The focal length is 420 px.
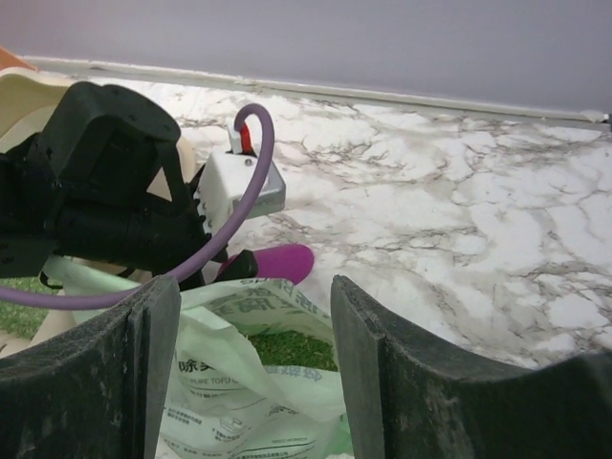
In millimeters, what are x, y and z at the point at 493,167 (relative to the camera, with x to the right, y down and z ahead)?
(245, -81, 568)

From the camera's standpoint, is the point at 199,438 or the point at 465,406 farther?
the point at 199,438

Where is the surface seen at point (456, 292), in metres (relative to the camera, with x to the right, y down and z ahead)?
(0.169, 0.071, 0.484)

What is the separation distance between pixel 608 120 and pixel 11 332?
798 millimetres

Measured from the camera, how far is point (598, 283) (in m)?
0.489

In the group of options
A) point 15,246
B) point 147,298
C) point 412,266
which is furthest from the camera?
point 412,266

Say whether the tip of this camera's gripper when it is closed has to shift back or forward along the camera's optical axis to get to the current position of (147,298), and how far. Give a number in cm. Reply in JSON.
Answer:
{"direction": "back", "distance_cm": 3.5}

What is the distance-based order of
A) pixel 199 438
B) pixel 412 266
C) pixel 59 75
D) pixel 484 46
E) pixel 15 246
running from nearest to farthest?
pixel 15 246, pixel 199 438, pixel 412 266, pixel 484 46, pixel 59 75

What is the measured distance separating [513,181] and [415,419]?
1.841 feet

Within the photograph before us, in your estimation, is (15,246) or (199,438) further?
(199,438)

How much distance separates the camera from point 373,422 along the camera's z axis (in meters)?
0.088

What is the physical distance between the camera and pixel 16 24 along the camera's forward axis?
65.3 centimetres

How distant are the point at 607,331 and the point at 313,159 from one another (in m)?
0.387

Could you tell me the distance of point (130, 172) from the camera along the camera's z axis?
10.12 inches

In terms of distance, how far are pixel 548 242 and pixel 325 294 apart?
0.891ft

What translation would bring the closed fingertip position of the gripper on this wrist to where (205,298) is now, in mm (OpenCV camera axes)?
(-42, 22, 96)

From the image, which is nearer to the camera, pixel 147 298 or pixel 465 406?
pixel 465 406

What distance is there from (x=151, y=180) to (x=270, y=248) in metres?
0.236

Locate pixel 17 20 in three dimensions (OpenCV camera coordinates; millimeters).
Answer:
(-481, -349, 646)

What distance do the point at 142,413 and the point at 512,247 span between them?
50.0cm

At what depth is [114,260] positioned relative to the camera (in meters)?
0.284

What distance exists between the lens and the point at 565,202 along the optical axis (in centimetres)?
54.2

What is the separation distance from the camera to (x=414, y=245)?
513 mm

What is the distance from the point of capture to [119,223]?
0.899 ft

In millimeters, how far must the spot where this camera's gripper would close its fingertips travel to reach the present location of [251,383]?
106

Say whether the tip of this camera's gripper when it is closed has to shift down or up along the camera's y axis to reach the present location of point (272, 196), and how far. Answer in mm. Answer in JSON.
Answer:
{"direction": "up", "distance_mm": 45}

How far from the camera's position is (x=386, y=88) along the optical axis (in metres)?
0.645
